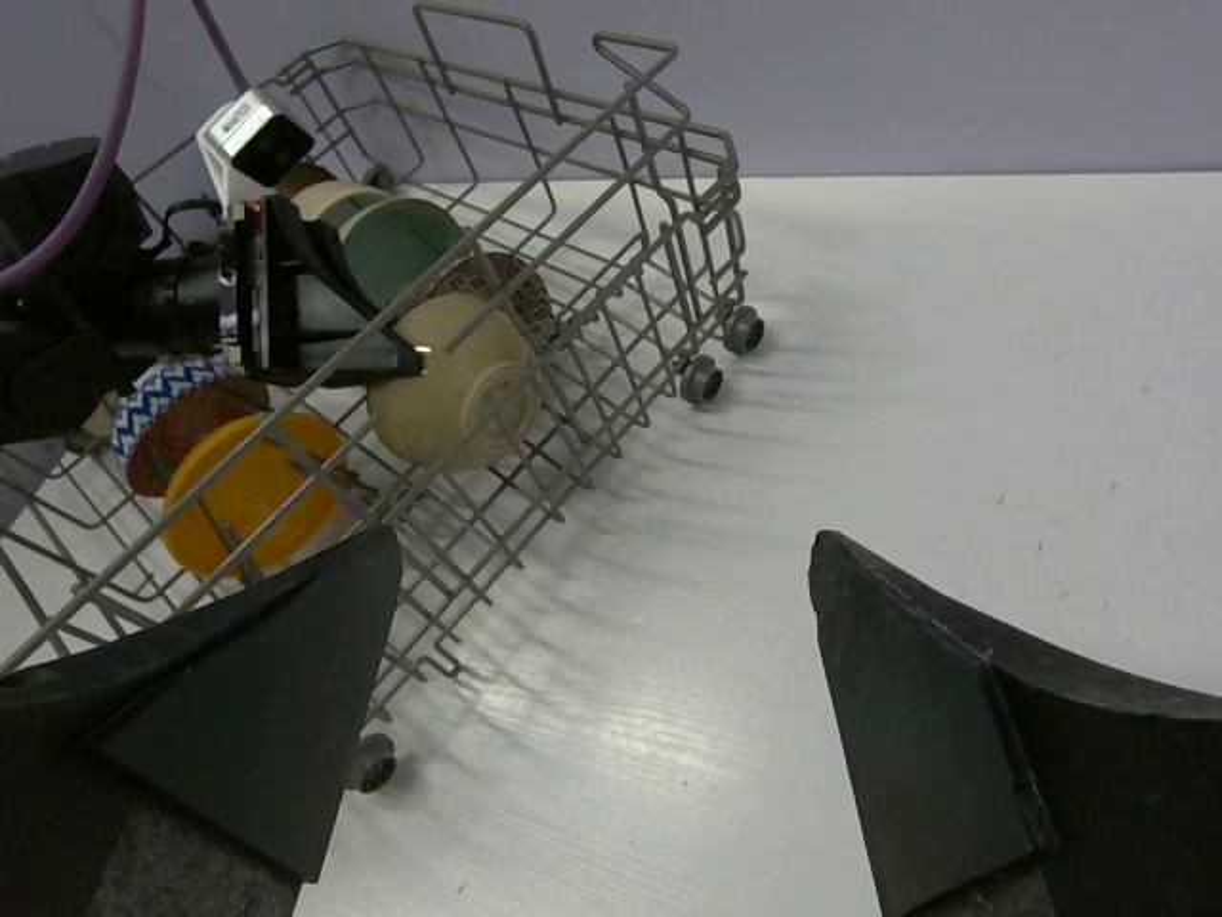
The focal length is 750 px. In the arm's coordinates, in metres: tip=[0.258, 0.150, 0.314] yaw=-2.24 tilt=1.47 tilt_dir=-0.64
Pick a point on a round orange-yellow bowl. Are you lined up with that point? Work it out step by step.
Round orange-yellow bowl: at (260, 482)
Going straight down, the gripper lands at: (781, 804)
Gap right in the image ≈ -0.303 m
Gap up in the image ≈ 0.185 m
Image right, in the arm's axes = (cos(yaw), sin(yaw)) = (cos(-2.24), sin(-2.24)) = (-0.620, -0.784)
Image up, in the arm's axes = (-sin(yaw), cos(yaw)) = (0.784, -0.620)
Move = gap right × image right + gap up × image up = -0.303 × (-0.620, -0.784) + 0.185 × (0.784, -0.620) = (0.333, 0.123) m
Goal = tip + move = (0.258, 0.150) + (0.333, 0.123) = (0.591, 0.273) m
Distance to move = √(0.333² + 0.123²) = 0.355 m
Lined up (within 0.02 m)? 0.355 ≥ 0.02, so no
